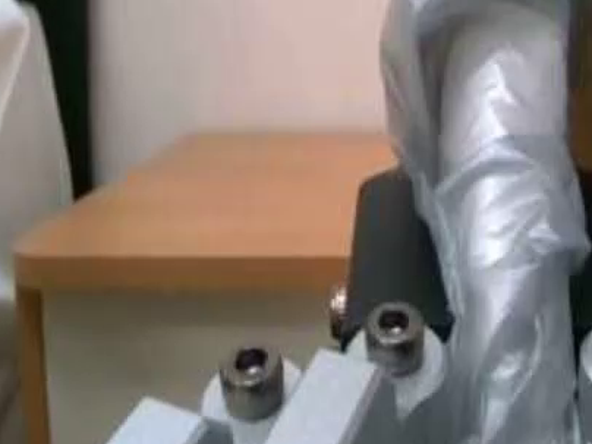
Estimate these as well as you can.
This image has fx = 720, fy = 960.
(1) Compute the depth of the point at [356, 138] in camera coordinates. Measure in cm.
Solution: 61.0 cm
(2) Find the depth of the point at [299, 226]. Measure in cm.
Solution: 36.7 cm
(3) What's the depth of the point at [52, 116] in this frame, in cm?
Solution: 59.5 cm
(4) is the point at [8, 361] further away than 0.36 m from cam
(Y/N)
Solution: Y
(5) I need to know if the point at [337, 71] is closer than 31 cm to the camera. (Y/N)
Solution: N
